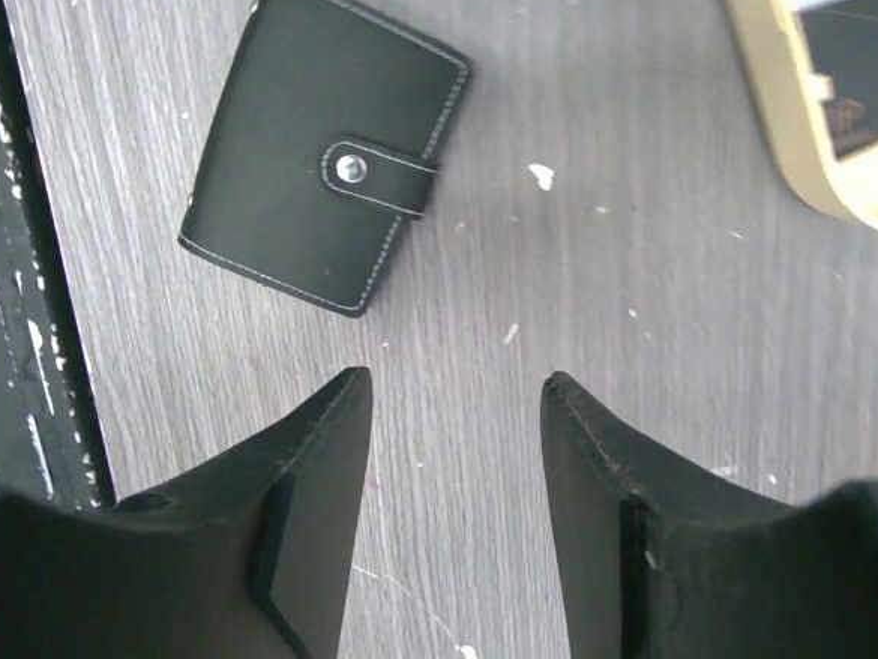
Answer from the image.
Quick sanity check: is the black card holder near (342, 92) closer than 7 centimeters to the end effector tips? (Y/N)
N
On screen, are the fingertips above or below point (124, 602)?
above
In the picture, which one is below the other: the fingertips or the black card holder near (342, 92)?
the fingertips
